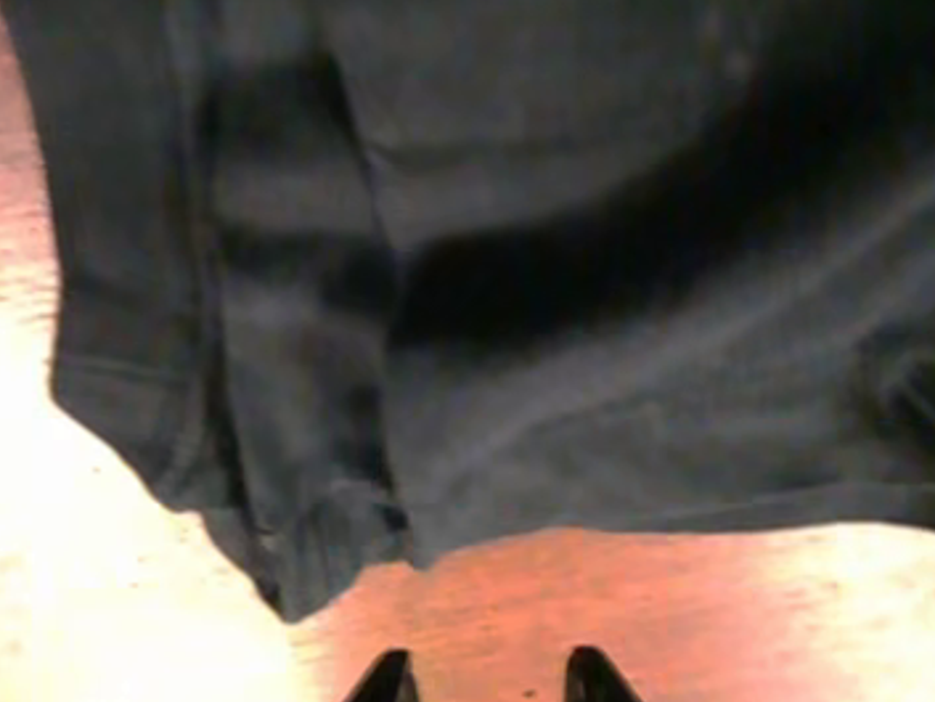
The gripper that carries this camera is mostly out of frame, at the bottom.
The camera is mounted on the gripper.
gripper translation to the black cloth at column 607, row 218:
Right: 0.016 metres, up: 0.041 metres and forward: 0.047 metres
